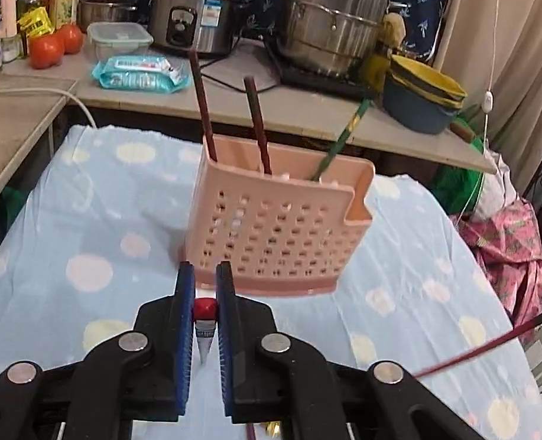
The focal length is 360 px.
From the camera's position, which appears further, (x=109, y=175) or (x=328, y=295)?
(x=109, y=175)

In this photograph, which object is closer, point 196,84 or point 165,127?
point 196,84

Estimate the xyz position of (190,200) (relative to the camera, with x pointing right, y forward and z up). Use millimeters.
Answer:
(-105, 468, 25)

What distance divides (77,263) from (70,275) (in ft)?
0.056

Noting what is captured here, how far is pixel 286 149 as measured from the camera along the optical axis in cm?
35.7

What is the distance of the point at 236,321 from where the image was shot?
9.3 centimetres

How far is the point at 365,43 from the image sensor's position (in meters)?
0.829

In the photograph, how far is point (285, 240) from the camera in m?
0.347

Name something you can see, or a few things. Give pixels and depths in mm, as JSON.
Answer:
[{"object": "rice cooker", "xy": [198, 6], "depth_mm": 760}, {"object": "green chopstick", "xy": [343, 136], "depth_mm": 365}, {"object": "steel steamer pot", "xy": [340, 12], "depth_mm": 745}, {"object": "pink perforated utensil holder", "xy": [278, 231], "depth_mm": 340}]

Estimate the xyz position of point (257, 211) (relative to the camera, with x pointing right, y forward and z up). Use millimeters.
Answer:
(-11, 319, 8)

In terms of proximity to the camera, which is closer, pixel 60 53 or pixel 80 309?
pixel 80 309

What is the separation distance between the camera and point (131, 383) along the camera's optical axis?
0.228 feet

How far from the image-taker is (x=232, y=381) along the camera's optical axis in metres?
0.075

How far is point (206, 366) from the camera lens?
1.011 ft

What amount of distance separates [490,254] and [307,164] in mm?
876

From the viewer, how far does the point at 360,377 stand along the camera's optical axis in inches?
3.08

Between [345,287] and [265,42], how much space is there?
89.2 centimetres

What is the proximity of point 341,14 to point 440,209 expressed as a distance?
0.490 m
